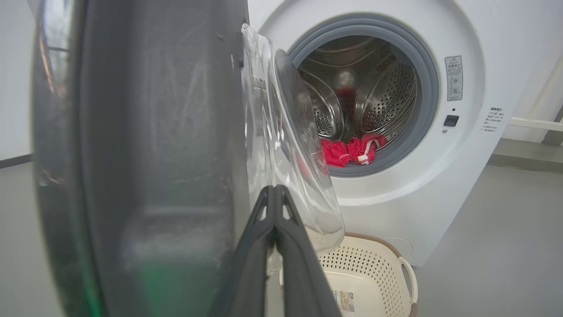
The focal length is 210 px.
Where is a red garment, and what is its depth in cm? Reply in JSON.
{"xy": [337, 156], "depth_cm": 53.7}
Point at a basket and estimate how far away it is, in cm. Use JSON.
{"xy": [362, 269], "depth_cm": 59.5}
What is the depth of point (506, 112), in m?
0.36
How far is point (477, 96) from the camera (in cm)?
37.2
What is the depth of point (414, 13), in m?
0.34
